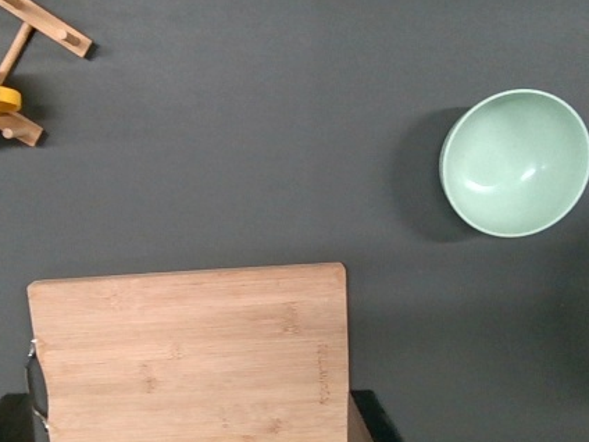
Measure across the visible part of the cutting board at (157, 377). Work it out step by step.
Actual size: about 32.4 cm
Opposite edges: (47, 384), (348, 367)
Apparent size = sqrt((348 - 47)^2 + (384 - 367)^2) = 301 px
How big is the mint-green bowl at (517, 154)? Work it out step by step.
Actual size: about 13.5 cm
Opposite edges: (461, 217), (571, 107)
Apparent size = sqrt((571 - 461)^2 + (217 - 107)^2) = 156 px
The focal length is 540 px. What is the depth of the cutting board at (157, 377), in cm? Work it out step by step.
Depth = focal length * actual size / apparent size = 540 * 32.4 / 301 = 58.1 cm
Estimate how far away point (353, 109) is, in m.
0.532
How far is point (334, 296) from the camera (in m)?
0.554
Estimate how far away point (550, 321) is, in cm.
56.7
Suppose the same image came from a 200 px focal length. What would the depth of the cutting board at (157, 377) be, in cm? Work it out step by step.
Depth = focal length * actual size / apparent size = 200 * 32.4 / 301 = 21.5 cm
